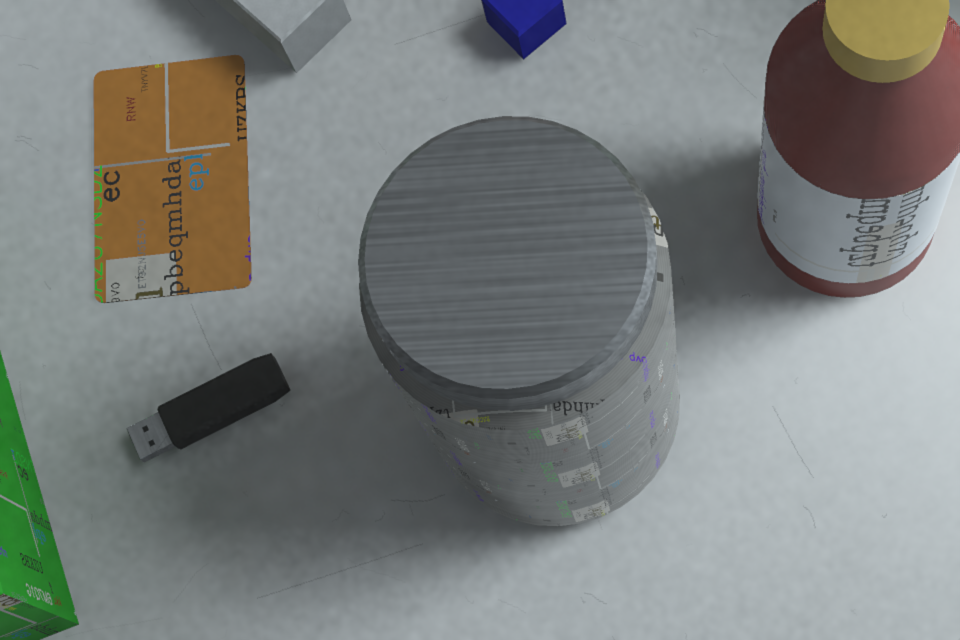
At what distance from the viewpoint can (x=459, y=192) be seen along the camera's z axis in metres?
0.44

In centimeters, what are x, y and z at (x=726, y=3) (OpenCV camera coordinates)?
(8.4, -10.7, 61.1)

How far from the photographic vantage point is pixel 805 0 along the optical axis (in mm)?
608

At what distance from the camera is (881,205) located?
49.7 cm

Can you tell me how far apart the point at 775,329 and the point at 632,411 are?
121 mm

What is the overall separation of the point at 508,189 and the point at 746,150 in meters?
0.18

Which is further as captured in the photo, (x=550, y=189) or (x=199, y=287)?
(x=199, y=287)

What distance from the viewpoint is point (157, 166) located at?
61.9cm

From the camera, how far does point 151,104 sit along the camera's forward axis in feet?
2.05

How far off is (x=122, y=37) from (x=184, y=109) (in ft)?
0.12

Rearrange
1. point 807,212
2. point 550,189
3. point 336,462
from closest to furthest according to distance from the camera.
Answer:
point 550,189
point 807,212
point 336,462

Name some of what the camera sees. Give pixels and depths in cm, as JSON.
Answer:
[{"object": "bottle", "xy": [858, 141], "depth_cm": 47.1}, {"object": "card", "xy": [171, 180], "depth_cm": 61.6}]

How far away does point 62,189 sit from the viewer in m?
0.62

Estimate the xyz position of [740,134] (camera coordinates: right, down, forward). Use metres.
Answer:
(0.086, -0.061, 0.597)

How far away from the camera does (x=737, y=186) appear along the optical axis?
59.1 cm

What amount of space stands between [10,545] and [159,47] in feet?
0.63

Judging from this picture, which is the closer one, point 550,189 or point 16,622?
point 550,189

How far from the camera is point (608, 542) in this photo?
56.2 cm
